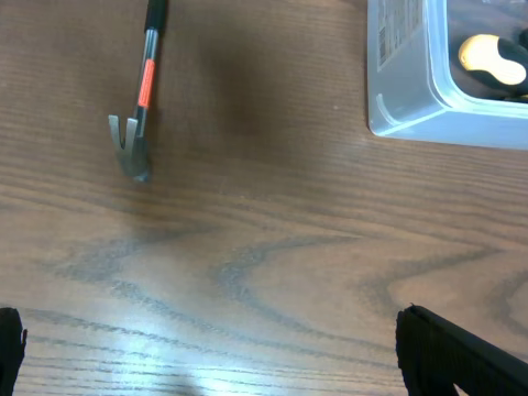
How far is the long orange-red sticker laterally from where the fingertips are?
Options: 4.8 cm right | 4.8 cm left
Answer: 4.8 cm left
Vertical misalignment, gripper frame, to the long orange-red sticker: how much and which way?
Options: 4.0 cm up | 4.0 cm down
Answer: 4.0 cm up
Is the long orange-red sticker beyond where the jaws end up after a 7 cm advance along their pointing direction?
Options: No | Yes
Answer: Yes
